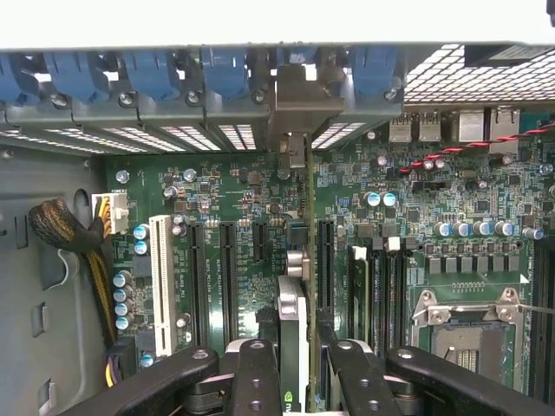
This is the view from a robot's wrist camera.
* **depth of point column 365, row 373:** 0.09 meters.
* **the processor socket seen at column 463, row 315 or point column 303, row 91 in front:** Point column 303, row 91.
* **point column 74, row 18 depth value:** 0.06 meters.
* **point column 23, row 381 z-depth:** 0.15 meters.
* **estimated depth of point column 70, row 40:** 0.06 meters.
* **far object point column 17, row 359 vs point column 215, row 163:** Point column 215, row 163.
